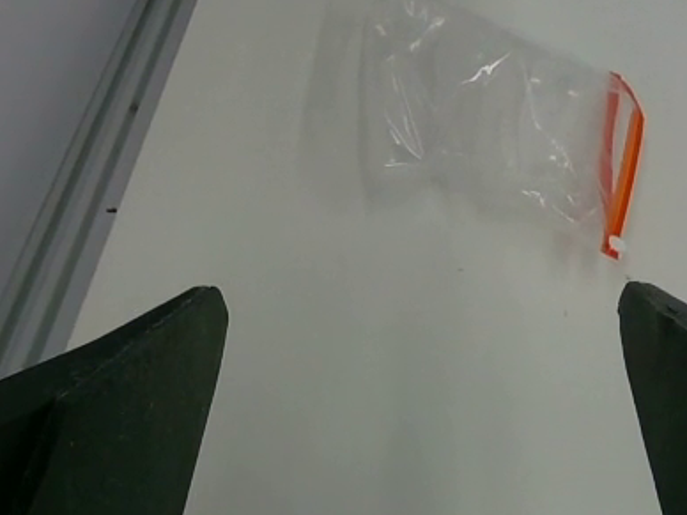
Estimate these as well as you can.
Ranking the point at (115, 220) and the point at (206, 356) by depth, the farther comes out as the point at (115, 220).
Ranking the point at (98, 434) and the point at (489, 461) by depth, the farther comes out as the point at (489, 461).
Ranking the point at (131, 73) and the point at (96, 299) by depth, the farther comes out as the point at (131, 73).
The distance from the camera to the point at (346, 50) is 66 cm.
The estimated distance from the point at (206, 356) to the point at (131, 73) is 57 cm.
